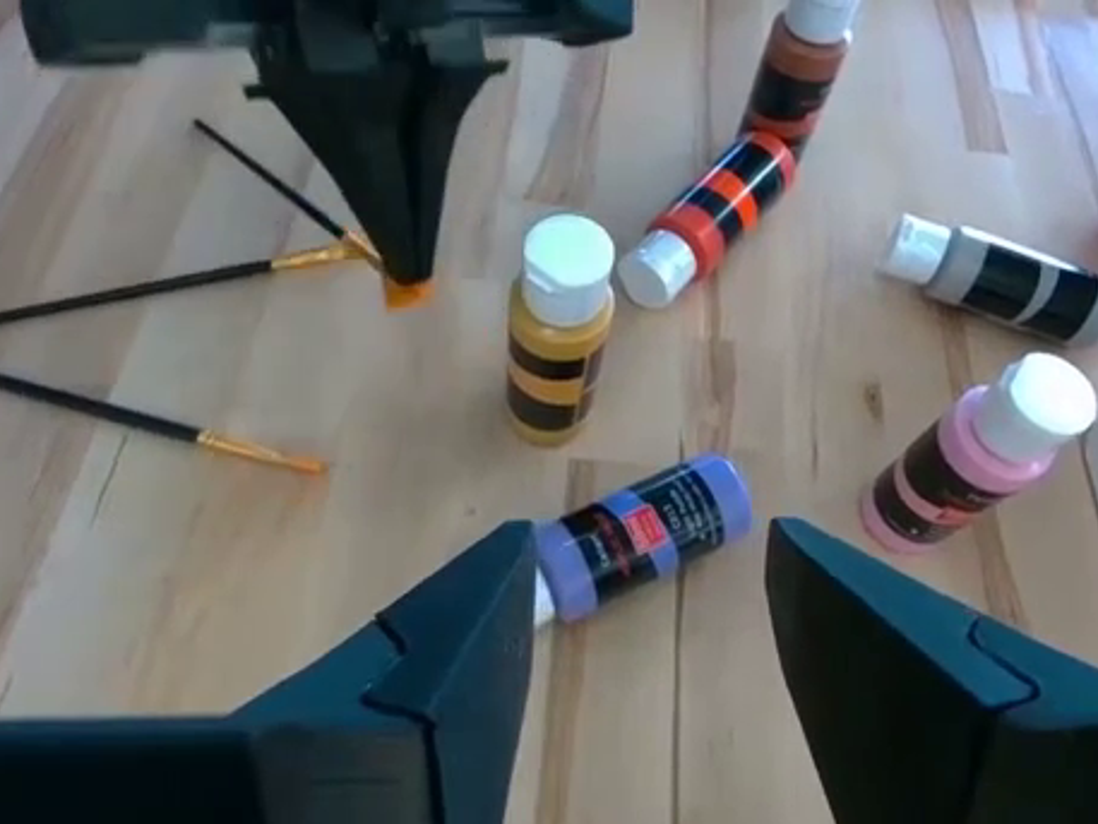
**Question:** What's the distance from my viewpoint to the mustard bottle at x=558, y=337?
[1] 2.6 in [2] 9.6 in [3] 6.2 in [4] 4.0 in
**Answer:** 2

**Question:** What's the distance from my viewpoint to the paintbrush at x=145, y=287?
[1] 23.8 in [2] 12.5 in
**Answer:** 2

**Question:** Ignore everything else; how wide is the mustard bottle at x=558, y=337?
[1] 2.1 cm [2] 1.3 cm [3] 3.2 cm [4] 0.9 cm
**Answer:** 3

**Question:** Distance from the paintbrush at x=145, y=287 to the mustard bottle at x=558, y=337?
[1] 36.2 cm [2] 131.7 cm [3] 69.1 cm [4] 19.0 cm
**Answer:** 4

